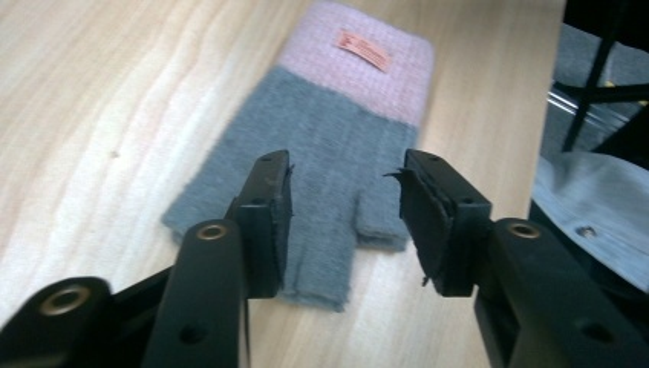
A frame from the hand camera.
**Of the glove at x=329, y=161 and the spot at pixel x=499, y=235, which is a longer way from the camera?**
the glove at x=329, y=161

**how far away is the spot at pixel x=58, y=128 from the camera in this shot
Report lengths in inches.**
approx. 6.9 in

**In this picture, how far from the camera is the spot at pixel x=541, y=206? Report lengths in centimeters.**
approx. 22.4 cm

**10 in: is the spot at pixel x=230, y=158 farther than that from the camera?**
nope

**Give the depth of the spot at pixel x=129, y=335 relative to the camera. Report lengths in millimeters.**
approx. 63 mm

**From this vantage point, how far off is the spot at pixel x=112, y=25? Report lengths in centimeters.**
approx. 19.8 cm

